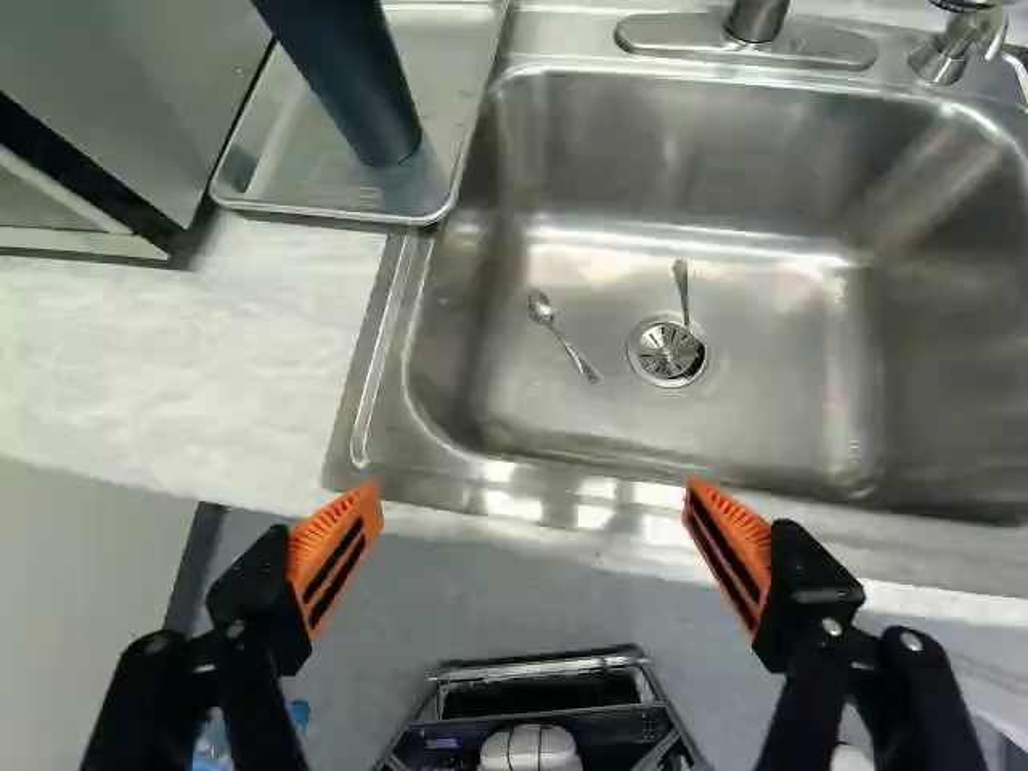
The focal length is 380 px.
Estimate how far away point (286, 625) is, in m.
0.114
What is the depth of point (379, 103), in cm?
30.5
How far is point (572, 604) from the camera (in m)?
1.053
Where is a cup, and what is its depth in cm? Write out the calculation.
Position in the image: (358, 89)
Opposite edges: (315, 93), (393, 39)
Apparent span = √((393 - 315)² + (93 - 39)²) = 95 px
Physical span ≈ 7.2 cm
Depth = focal length × physical span / apparent span = 380 × 7.2 / 95 = 28.8 cm
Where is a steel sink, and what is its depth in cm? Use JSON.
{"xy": [577, 408], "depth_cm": 39.1}
